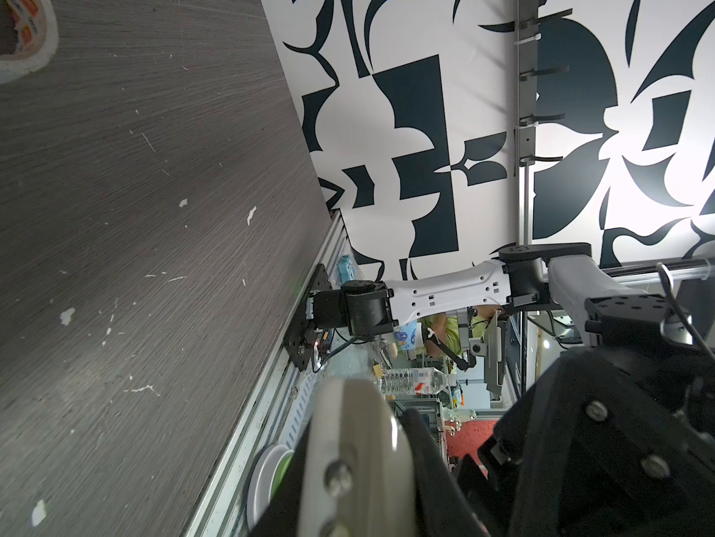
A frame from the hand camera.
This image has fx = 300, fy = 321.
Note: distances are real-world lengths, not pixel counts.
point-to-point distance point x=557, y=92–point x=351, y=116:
413 mm
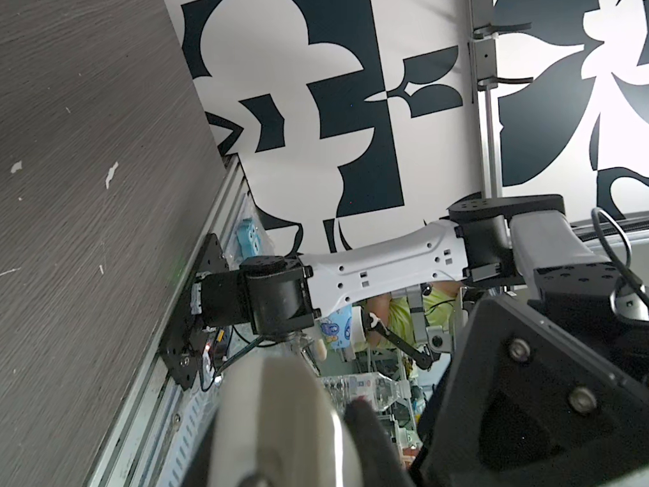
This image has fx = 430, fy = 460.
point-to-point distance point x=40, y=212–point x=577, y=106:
766 mm
